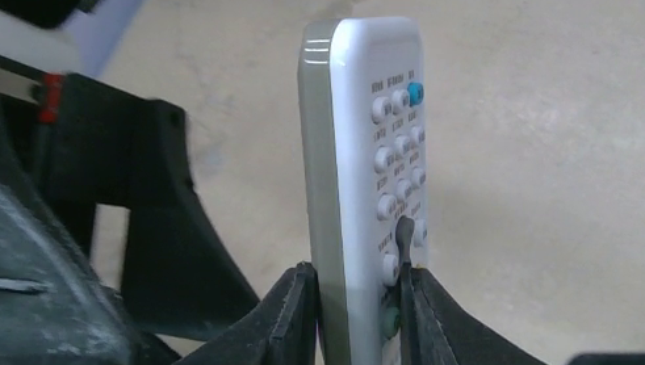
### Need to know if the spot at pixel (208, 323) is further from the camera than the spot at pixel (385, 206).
Yep

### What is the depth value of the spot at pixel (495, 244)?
Approximately 34 cm

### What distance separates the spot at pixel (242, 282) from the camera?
Approximately 23 cm

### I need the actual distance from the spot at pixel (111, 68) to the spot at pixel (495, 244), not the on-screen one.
Approximately 48 cm

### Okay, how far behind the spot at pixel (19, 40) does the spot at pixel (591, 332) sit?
Approximately 8 cm

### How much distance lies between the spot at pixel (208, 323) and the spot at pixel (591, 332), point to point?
Approximately 21 cm

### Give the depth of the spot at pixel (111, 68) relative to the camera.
Approximately 65 cm

